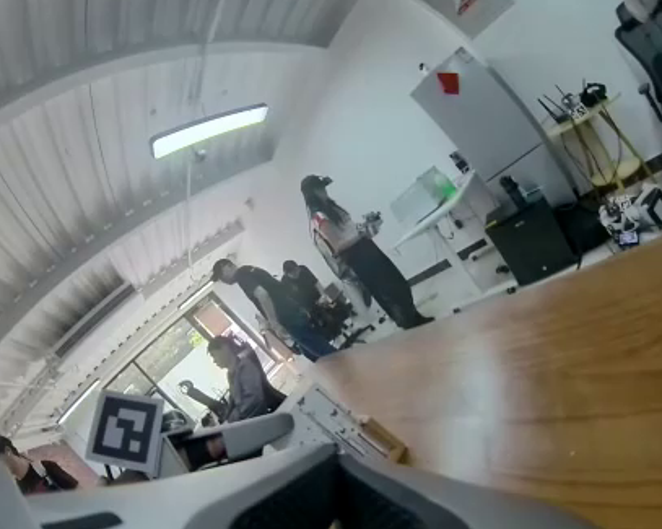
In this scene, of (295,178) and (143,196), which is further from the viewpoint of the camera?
(295,178)

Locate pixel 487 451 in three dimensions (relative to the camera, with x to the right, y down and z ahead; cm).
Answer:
(14.4, 16.2, 15.6)

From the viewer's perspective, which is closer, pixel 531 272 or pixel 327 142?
pixel 531 272

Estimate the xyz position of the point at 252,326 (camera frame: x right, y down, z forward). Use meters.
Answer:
(-1.535, 1.163, 4.560)

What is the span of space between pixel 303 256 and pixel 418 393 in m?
4.07

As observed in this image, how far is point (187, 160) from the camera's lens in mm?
2228

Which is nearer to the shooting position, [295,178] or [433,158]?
[433,158]

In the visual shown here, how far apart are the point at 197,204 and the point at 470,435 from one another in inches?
153.11

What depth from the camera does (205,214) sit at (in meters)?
3.71

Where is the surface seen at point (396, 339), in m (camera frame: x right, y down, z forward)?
(0.145, 0.162, 0.512)

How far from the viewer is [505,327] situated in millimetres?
283

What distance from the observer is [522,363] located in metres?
0.21

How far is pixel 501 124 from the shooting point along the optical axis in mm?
1439

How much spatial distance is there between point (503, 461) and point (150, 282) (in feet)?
15.31

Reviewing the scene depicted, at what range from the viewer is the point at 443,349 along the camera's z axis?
35.3 centimetres

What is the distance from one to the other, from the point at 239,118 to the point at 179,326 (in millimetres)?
3646

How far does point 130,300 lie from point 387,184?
11.533ft

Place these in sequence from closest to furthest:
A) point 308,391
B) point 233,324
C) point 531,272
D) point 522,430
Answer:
1. point 522,430
2. point 308,391
3. point 531,272
4. point 233,324

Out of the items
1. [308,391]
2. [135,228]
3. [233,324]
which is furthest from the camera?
[233,324]

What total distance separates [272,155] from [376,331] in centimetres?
292.6

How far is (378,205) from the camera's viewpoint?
3.02m

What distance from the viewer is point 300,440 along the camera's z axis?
8.45 inches

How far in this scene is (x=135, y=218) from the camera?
234.7 cm
